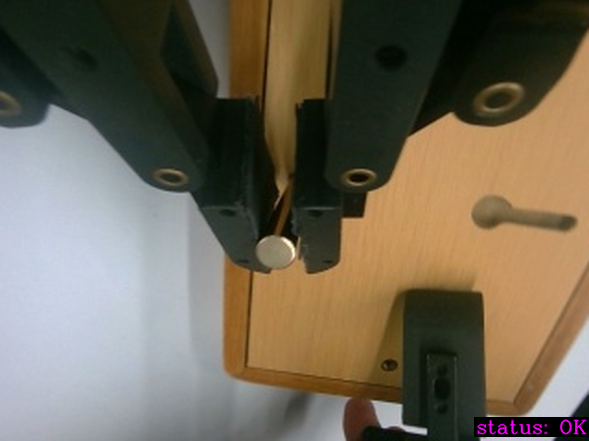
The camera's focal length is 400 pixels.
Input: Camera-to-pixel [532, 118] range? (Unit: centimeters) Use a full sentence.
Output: The depth of pixel [532, 118] is 10 cm.
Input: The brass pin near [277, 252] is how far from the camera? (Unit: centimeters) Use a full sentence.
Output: From where the picture was taken, the brass pin near [277, 252] is about 9 cm away.
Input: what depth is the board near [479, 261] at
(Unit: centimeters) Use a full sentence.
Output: The board near [479, 261] sits 12 cm from the camera.
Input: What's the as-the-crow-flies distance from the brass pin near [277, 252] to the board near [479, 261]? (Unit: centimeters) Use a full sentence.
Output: The estimated distance from the board near [479, 261] to the brass pin near [277, 252] is 7 cm.
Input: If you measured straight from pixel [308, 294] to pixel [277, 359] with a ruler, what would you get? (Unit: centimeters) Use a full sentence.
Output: The segment joining pixel [308, 294] and pixel [277, 359] has a length of 4 cm.
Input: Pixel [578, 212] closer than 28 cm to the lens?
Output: yes
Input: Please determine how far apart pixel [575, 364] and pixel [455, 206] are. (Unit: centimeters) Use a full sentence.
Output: The estimated distance from pixel [455, 206] to pixel [575, 364] is 37 cm.
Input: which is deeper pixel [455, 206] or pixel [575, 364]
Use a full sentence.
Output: For pixel [455, 206] versus pixel [575, 364], the deeper object is pixel [575, 364].
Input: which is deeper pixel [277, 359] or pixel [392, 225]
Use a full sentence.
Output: Comparing how far pixel [277, 359] and pixel [392, 225] are from the camera, the farther is pixel [277, 359].
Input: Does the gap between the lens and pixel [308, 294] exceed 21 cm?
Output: no
